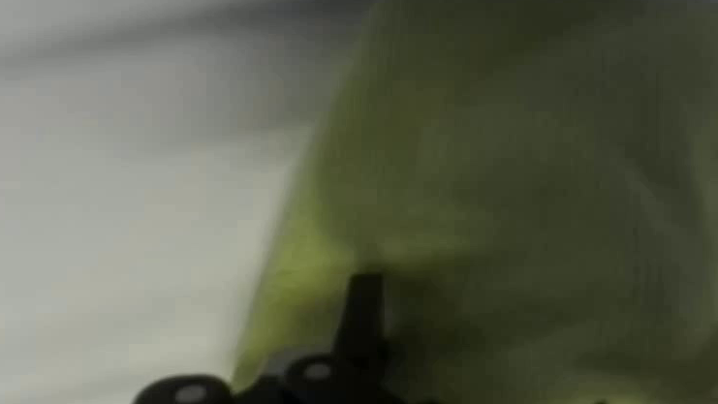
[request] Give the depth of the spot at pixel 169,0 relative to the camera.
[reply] It's about 16.8 cm away.
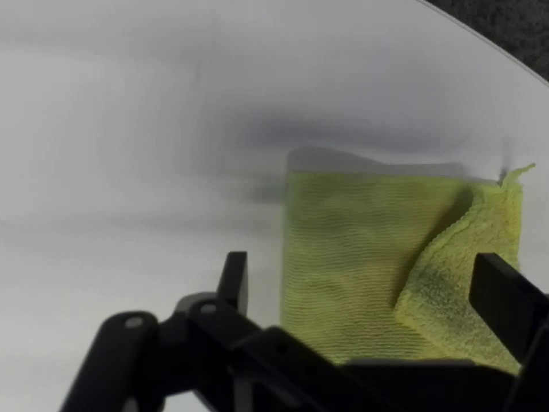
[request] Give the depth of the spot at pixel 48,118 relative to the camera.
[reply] It's about 19.1 cm away.
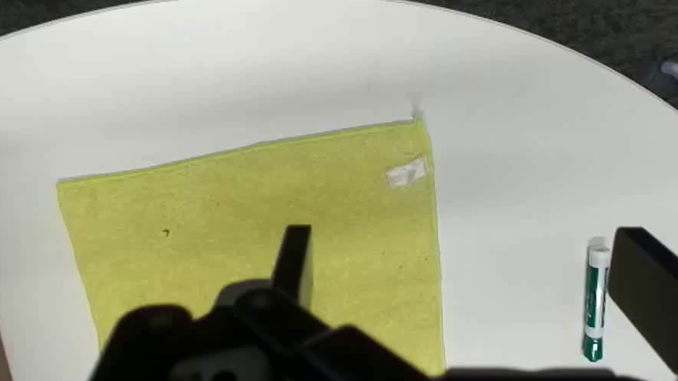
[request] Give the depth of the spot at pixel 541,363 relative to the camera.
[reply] It's about 57.8 cm away.
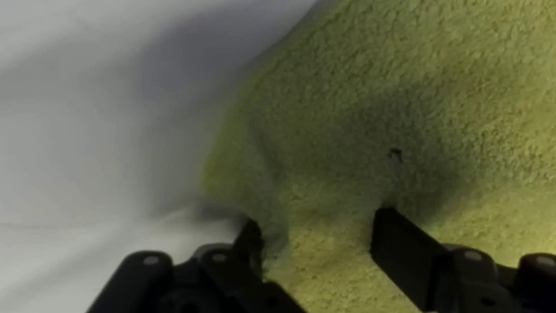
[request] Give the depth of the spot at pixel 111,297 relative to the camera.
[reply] It's about 9.9 cm away.
